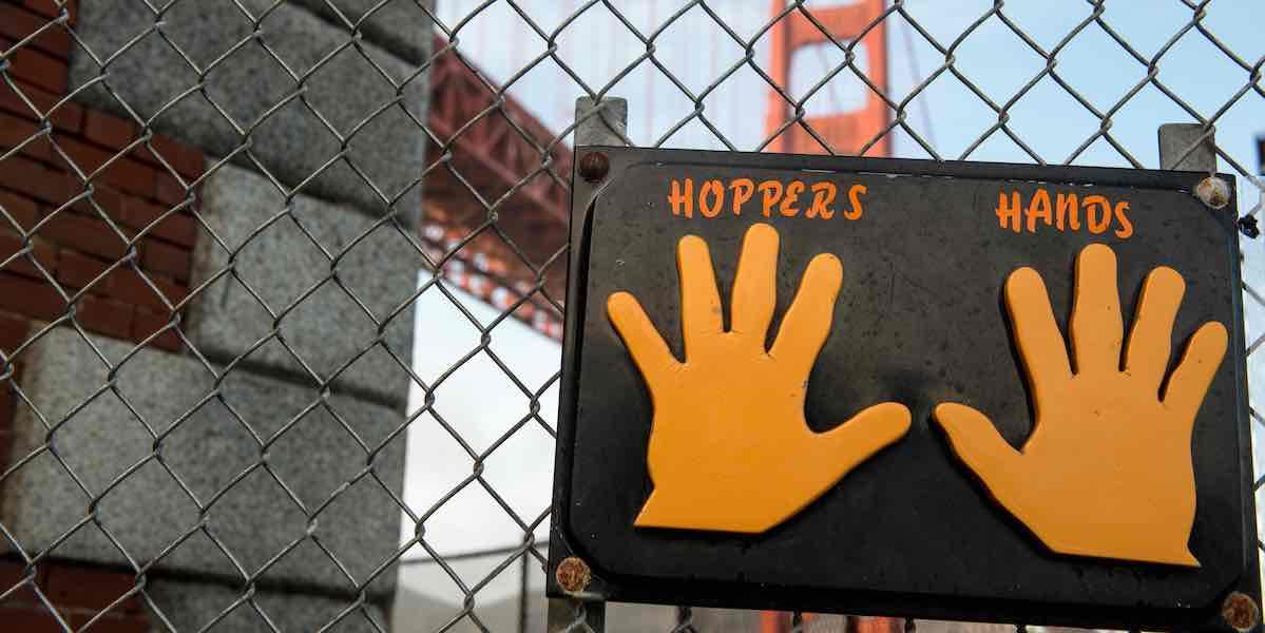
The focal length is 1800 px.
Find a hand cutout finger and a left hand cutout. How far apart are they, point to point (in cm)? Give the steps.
Hand cutout finger: at (1095, 311), depth ≈ 121.4 cm
Left hand cutout: at (743, 397), depth ≈ 120.0 cm
Difference across the image ≈ 24.6 cm
Depth difference = 121.4 - 120.0 = 1.4 cm
Straight-line distance = sqrt(difference across the image^2 + depth difference^2) = sqrt(24.6^2 + 1.4^2) = 24.6 cm
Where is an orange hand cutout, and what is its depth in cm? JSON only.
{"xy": [1099, 419], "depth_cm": 119.5}
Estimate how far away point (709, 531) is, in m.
1.19
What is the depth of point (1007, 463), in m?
1.19
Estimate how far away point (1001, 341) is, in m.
1.22
